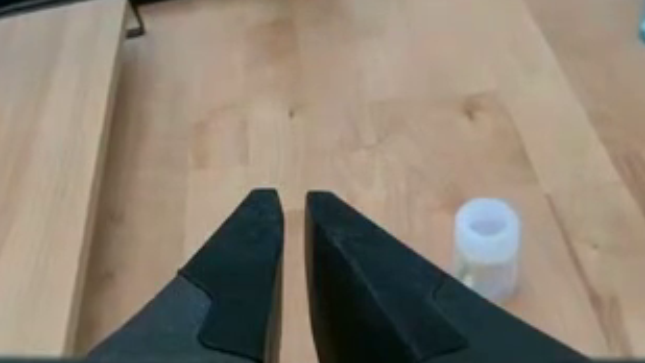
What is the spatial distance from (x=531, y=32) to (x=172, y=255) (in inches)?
12.67

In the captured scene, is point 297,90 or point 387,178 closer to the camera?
point 387,178

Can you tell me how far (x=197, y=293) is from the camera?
7.3cm

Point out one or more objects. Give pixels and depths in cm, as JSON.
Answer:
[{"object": "shelf board", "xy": [3, 172], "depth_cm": 46.2}]

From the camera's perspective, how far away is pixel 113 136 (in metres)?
0.533

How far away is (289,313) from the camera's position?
41.5cm

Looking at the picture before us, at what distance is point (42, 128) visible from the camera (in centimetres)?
48.5

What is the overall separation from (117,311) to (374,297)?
1.275 ft

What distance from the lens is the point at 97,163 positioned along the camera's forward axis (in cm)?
45.5

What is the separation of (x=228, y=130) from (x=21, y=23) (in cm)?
23.5

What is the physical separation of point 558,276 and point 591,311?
25 millimetres

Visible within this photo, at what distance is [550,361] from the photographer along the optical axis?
0.203 feet

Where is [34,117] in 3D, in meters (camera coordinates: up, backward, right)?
(0.048, -0.494, -0.221)

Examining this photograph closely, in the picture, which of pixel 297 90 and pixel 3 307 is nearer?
pixel 3 307

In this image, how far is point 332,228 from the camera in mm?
94

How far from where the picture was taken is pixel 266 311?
7.0 cm

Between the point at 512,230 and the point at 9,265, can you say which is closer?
the point at 512,230

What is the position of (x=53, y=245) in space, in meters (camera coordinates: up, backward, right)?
(-0.041, -0.414, -0.170)
